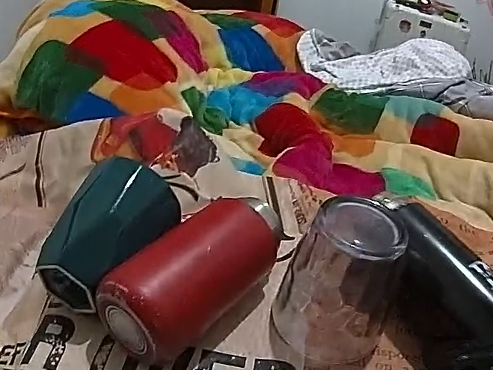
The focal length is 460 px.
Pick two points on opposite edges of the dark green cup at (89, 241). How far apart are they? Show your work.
Real size ≈ 10.2 cm
Edge pixels: (45, 286), (158, 172)
Apparent size = sqrt((158 - 45)^2 + (286 - 172)^2) = 161 px
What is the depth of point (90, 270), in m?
0.254
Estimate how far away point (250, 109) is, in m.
0.746
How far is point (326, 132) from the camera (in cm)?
71.0
